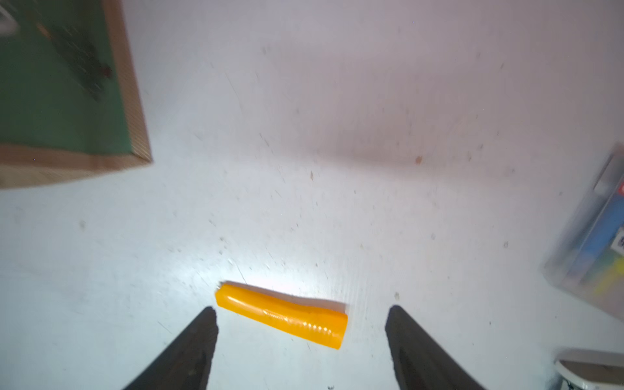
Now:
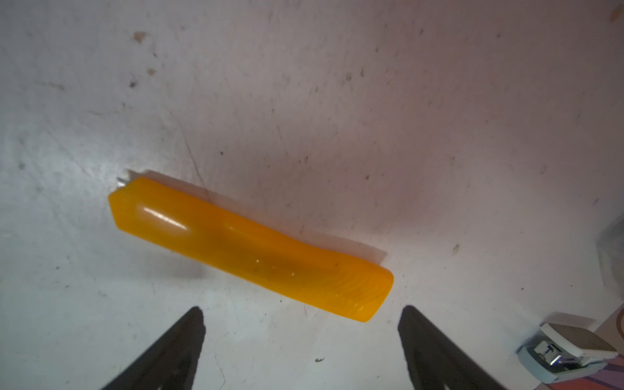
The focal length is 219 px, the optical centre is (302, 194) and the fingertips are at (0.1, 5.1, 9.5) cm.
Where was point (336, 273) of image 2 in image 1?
[309, 316]
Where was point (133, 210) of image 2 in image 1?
[222, 297]
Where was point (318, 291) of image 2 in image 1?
[303, 328]
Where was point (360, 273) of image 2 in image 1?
[324, 315]
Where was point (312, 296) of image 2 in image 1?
[302, 331]
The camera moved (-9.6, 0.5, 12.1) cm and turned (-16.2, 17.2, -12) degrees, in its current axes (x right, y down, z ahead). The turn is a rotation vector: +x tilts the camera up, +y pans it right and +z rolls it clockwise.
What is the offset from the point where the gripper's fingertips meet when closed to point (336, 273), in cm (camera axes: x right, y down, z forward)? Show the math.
Same point in image 1: (309, 316)
Lens distortion: small
Without the rotation = (309, 316) rotated by (16.2, -17.2, 12) degrees = (226, 240)
Disparity in x = 226 - 336 = -110 px
Pixels from centre = 226 - 302 = -76 px
Depth = (focal length × move right - pixels from centre × move ahead) / disparity = (219 × (-9.6) - (-76) × 12.1) / (-110) = (-2102.4 - (-919.6)) / (-110) = -1182.8 / (-110) = 10.8 cm
Right of the camera ≈ 1.7 cm
Down from the camera ≈ 3.6 cm
From the fingertips = (right, down, depth) - fingertips = (1.7, 3.6, 10.8) - (0.1, 5.1, 9.5) = (1.6, -1.5, 1.3) cm
Between the fingers? no
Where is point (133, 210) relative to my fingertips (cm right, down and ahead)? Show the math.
Same point in image 1: (222, 297)
Lens distortion: small
Without the rotation = (222, 297) rotated by (16.2, -17.2, 12) degrees = (130, 213)
Disparity in x = 130 - 133 = -3 px, too small to triangulate
Depth ≈ 8.5 cm
Right of the camera = (x - centre x) × depth / focal length = (133 - 302) × 8.5 / 219 = -6.6 cm
Down from the camera = (y - centre y) × depth / focal length = (210 - 194) × 8.5 / 219 = 0.6 cm
From the fingertips = (right, down, depth) - fingertips = (-6.6, 0.6, 8.5) - (0.1, 5.1, 9.5) = (-6.7, -4.5, -1.0) cm
Between the fingers? no
